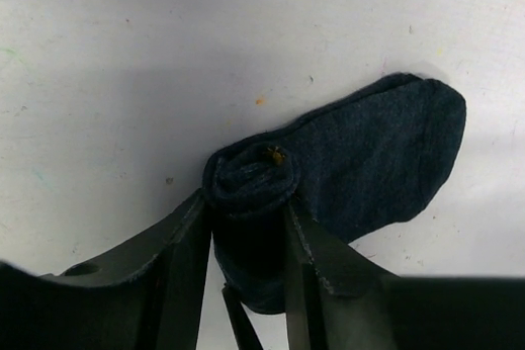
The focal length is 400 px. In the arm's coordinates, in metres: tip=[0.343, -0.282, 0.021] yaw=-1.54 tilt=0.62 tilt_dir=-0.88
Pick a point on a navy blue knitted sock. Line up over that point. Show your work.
Navy blue knitted sock: pixel (365, 159)
Going straight down, the gripper lands at: (245, 198)
Gap right in the picture ≈ 0.058 m
Gap up in the picture ≈ 0.001 m
Picture right, in the arm's axes = (cos(yaw), sin(yaw)) = (cos(-1.54), sin(-1.54)) = (0.031, -1.000)
Picture up, in the arm's axes = (-sin(yaw), cos(yaw)) = (1.000, 0.031)
Move = gap right * picture right + gap up * picture up = 0.058 * (0.031, -1.000) + 0.001 * (1.000, 0.031) = (0.003, -0.058) m
New position = tip + move = (0.343, -0.282) + (0.003, -0.058) = (0.346, -0.340) m
Length of the move = sqrt(0.003^2 + (-0.058)^2) = 0.058 m
Already lined up (within 0.02 m)? 0.058 >= 0.02, so no
